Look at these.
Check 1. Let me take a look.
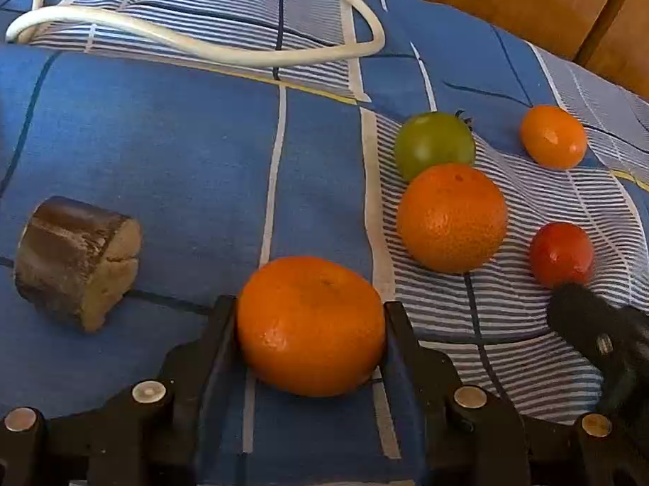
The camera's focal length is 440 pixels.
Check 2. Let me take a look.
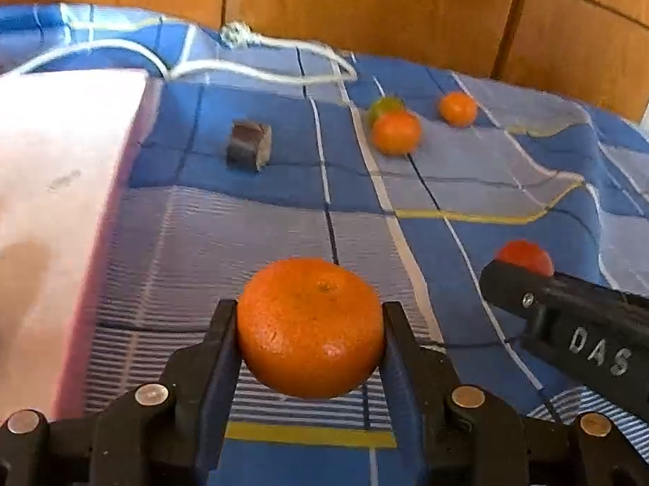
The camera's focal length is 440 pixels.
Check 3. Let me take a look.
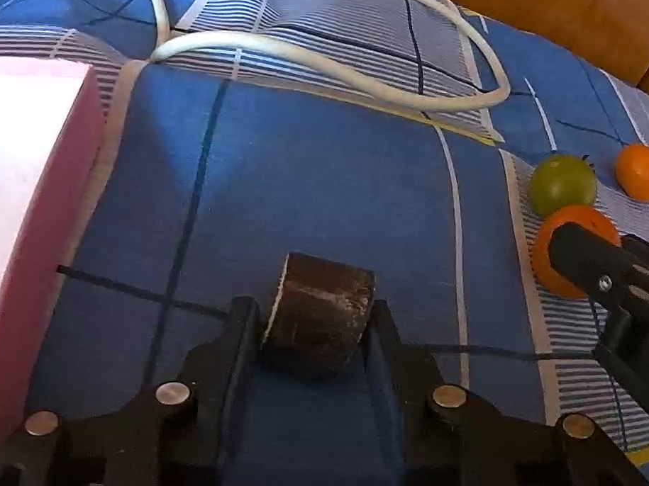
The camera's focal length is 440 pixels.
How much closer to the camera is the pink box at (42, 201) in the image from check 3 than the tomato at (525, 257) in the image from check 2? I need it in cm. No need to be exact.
7cm
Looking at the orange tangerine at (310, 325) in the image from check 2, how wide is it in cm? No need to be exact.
4cm
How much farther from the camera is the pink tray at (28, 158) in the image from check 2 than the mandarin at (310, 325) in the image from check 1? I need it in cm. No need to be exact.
15cm
